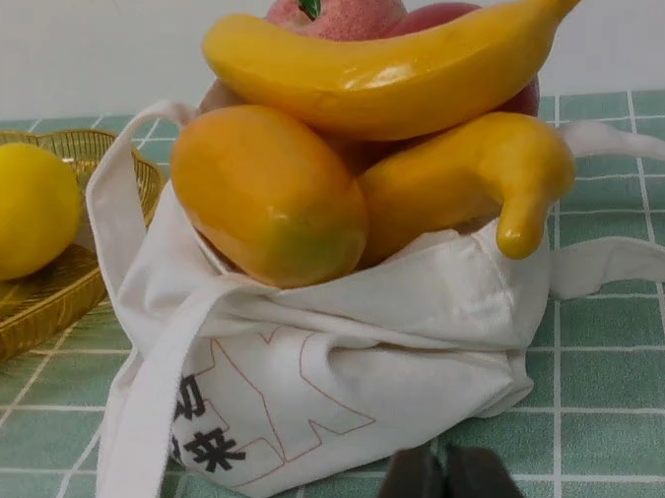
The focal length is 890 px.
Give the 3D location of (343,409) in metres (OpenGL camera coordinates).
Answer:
(0.004, -0.057, -0.315)

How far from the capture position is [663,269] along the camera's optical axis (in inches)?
17.00

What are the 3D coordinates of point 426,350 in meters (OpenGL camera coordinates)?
(0.036, -0.039, -0.338)

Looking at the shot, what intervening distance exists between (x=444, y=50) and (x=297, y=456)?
156mm

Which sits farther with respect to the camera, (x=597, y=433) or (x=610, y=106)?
(x=610, y=106)

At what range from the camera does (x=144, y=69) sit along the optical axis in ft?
2.175

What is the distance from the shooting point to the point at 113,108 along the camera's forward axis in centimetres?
68.7

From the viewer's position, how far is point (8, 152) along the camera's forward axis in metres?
0.463

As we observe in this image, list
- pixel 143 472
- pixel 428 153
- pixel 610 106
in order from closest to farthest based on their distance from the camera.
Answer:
pixel 143 472, pixel 428 153, pixel 610 106

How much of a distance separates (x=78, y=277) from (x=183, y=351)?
20.6 cm

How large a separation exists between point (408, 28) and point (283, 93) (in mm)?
65

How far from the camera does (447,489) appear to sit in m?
0.102

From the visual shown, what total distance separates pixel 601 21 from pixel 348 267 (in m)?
0.350

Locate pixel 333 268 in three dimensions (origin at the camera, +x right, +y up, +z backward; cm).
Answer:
(0.0, -0.7, -32.9)

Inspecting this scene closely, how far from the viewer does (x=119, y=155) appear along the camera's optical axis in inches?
15.90

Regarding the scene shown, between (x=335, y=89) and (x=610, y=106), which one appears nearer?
(x=335, y=89)

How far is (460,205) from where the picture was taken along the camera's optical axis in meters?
0.358

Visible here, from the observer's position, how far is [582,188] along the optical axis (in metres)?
0.513

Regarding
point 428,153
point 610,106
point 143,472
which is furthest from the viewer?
point 610,106

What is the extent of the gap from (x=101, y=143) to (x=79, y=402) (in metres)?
0.206

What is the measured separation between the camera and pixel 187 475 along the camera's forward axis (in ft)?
1.158

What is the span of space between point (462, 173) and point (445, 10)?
0.073 meters

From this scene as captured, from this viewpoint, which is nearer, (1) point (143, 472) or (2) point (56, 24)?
(1) point (143, 472)
